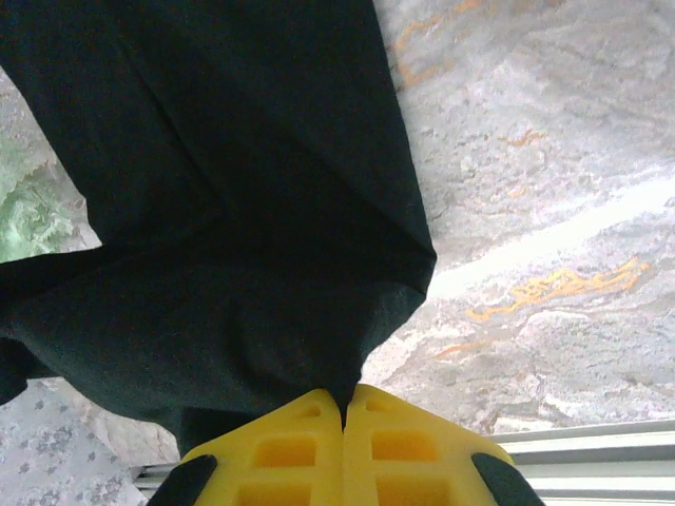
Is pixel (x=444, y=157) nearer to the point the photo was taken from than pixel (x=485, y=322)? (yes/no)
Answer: Yes
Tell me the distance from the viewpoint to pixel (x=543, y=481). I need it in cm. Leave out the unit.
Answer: 24.1
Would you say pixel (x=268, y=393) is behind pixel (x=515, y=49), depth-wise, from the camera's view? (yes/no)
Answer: Yes
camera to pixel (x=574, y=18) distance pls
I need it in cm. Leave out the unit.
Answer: 12.9
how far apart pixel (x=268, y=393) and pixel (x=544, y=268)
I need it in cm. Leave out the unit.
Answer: 12.7
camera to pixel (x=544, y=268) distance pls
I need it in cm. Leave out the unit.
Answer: 17.6
